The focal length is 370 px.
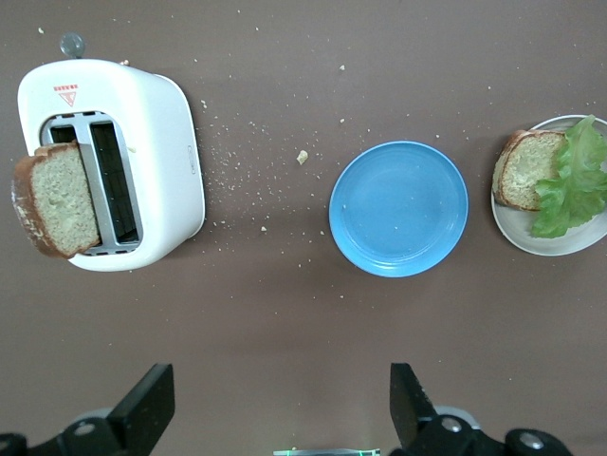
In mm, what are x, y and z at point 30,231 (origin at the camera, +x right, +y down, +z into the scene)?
(-246, -1, 325)

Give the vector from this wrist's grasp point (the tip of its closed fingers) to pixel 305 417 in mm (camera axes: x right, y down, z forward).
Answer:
(9, 266, 484)

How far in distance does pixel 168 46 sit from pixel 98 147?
0.659ft

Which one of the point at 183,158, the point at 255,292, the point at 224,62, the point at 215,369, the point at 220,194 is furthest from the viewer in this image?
the point at 215,369

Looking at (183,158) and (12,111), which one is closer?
(183,158)

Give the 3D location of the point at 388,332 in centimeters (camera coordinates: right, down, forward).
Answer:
(13.3, 16.5, 60.0)

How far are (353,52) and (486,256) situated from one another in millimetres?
358

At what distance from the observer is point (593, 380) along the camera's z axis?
613 millimetres

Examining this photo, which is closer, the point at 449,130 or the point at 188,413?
the point at 449,130

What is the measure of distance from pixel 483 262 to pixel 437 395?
0.814ft

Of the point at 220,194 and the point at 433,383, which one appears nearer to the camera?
the point at 220,194

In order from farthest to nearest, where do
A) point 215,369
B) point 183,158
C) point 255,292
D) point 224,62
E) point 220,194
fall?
point 215,369
point 255,292
point 220,194
point 224,62
point 183,158

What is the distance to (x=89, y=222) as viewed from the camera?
15.29 inches

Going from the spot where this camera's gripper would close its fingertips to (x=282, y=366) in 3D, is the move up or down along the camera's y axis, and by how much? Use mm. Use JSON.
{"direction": "down", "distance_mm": 165}

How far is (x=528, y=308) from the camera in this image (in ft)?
1.911

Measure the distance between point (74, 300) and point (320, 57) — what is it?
53.8cm

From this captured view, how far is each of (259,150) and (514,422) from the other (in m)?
0.636

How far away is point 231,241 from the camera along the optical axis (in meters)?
0.564

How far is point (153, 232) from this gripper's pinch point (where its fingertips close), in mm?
287

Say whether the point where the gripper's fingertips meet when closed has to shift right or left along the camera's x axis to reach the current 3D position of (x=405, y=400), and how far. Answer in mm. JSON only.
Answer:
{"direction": "right", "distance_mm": 44}

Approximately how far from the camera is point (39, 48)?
49.7 centimetres

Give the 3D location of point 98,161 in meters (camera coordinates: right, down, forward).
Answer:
(-0.218, -0.073, 0.382)

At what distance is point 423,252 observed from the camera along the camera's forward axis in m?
0.551

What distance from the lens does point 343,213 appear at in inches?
21.22

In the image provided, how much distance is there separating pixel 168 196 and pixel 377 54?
12.93 inches

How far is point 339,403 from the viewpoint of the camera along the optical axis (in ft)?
2.094

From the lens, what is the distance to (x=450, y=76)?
19.56 inches
